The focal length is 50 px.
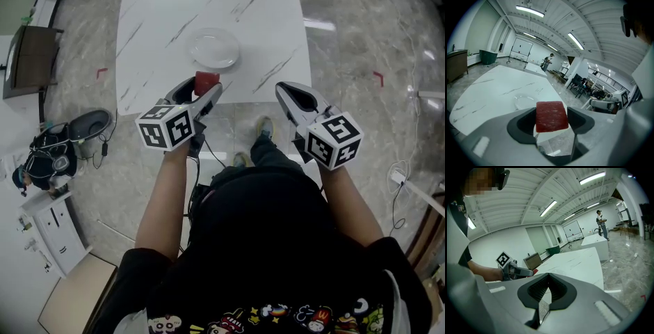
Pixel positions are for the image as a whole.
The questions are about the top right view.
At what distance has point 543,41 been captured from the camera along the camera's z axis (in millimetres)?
4167

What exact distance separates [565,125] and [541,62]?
19.810ft

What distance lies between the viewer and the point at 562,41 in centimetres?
298.9

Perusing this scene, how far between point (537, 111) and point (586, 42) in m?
3.37

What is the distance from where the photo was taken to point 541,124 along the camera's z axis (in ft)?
0.27

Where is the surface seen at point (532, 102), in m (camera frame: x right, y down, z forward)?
(-0.112, 0.118, 0.277)

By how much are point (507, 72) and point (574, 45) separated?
402.7 cm

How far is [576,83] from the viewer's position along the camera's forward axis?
3.01m

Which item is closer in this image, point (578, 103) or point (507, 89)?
point (507, 89)

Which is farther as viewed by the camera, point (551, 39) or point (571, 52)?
point (571, 52)

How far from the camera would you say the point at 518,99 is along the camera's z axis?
0.788 ft

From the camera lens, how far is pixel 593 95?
3.49 meters

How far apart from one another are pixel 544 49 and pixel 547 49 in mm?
410

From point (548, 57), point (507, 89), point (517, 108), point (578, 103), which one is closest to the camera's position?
point (517, 108)

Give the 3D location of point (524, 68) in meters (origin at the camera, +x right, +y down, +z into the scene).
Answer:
(-2.020, -1.154, 3.335)

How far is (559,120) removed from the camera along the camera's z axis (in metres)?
0.09

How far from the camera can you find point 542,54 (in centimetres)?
505.4
